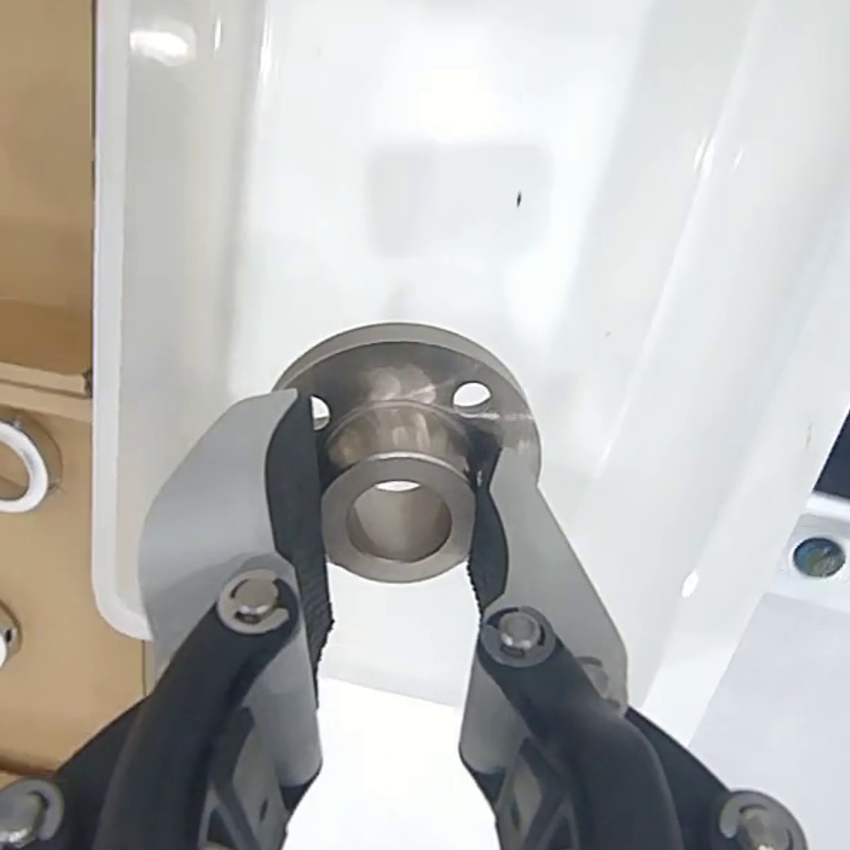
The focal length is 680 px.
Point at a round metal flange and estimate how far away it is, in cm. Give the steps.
Pixel: (412, 396)
Edge pixels: (381, 323), (454, 564)
Span in pixels = sqrt((454 - 381)^2 + (564 - 323)^2) = 252 px
Actual span ≈ 4.8 cm
Distance = focal length * actual span / span in pixels = 680 * 4.8 / 252 = 13.0 cm
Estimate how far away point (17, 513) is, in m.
0.35
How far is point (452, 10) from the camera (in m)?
0.24
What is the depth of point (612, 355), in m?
0.28
